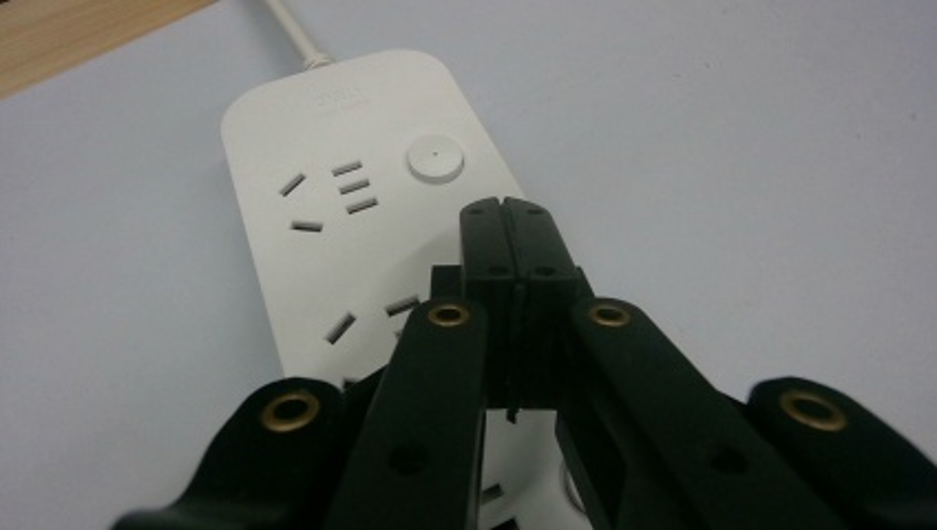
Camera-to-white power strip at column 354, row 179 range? ~12.6 cm
